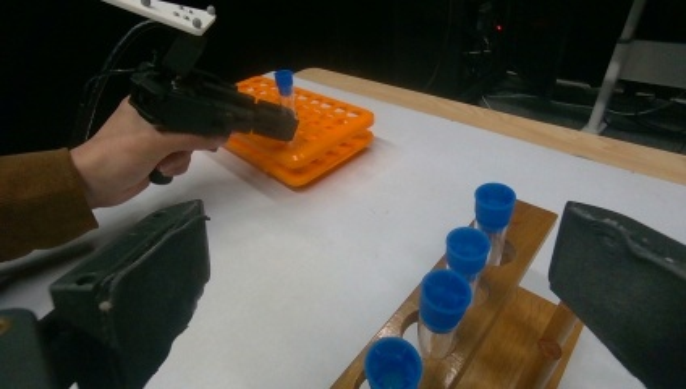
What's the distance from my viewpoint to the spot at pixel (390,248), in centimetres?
The depth is 29.9cm.

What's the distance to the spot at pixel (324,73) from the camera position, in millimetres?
About 704mm from the camera.

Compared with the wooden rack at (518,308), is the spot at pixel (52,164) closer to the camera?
no

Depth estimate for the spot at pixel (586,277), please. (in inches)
Roughly 2.9in.

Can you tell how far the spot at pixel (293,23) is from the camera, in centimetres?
143.0cm, roughly.

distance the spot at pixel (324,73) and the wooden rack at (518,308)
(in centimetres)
roughly 59.4cm

